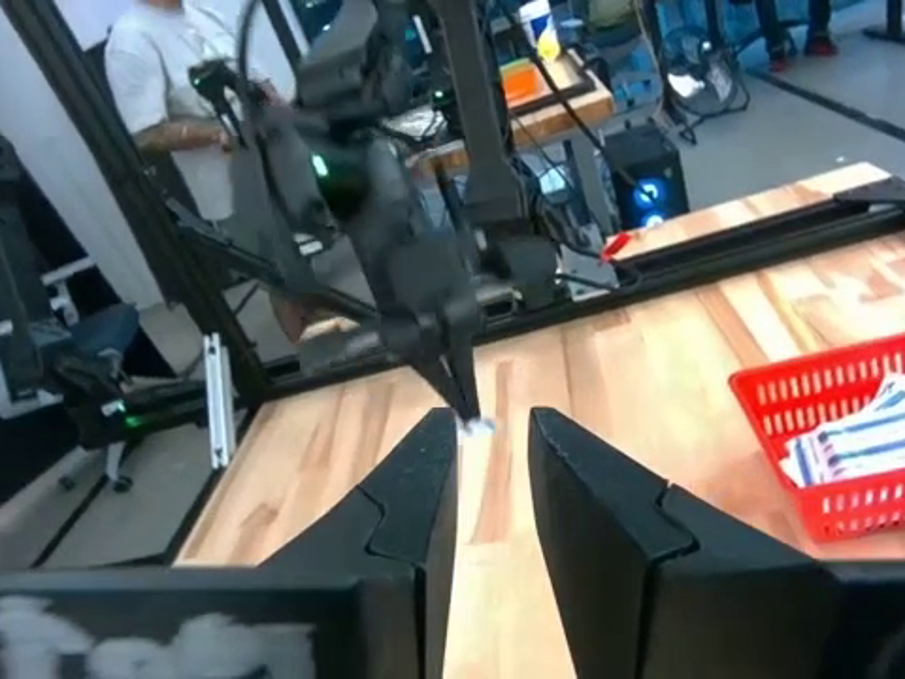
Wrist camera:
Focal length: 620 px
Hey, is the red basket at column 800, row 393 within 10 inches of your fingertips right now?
No.
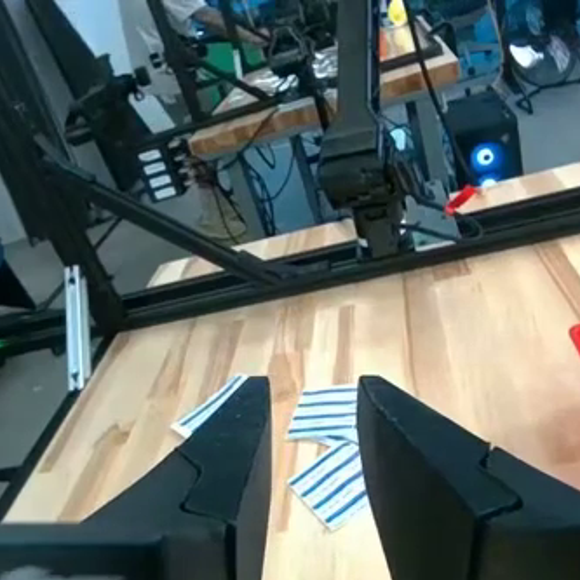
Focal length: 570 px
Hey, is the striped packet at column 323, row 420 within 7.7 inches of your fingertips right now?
No.
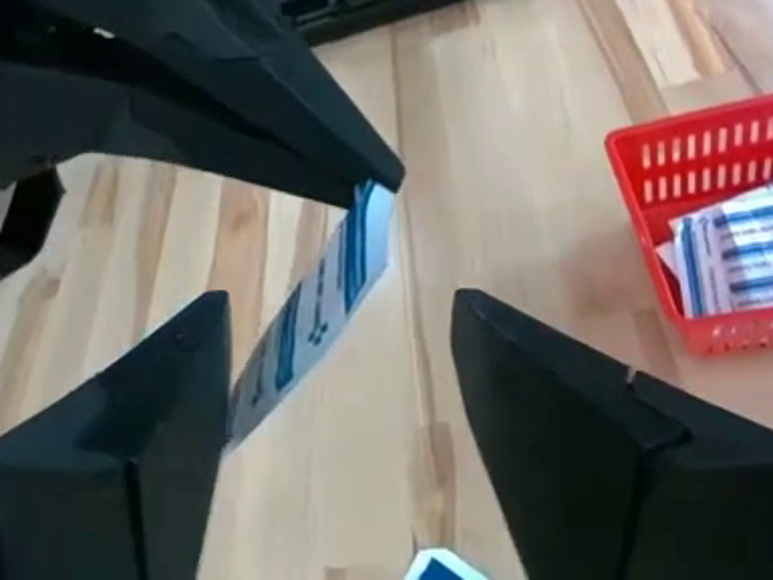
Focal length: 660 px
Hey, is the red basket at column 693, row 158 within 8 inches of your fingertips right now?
No.
